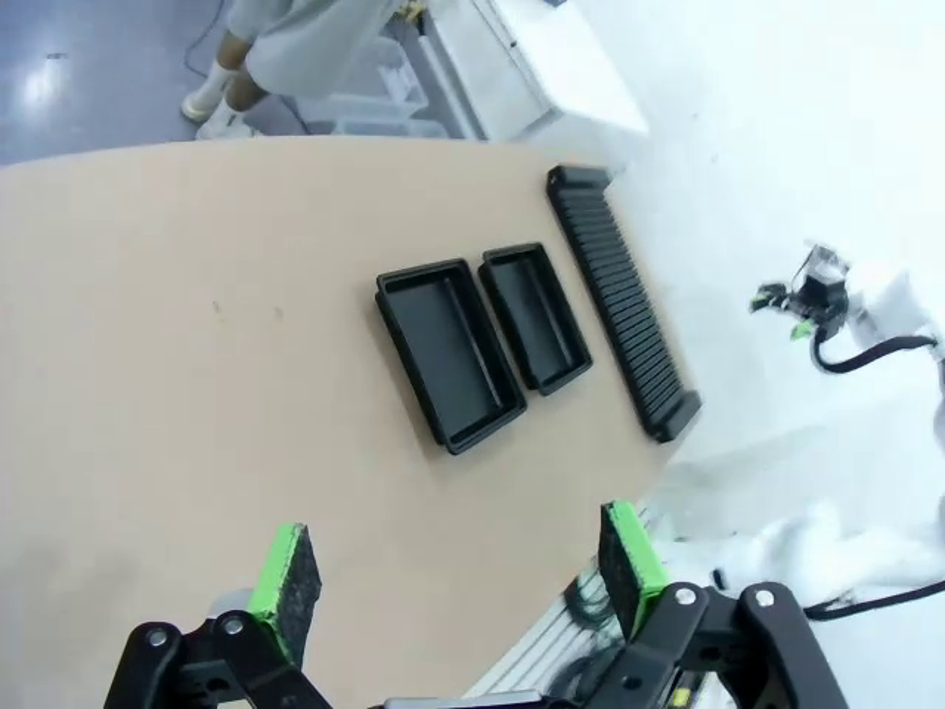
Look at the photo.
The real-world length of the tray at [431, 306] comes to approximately 19 cm.
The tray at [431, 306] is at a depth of 57 cm.
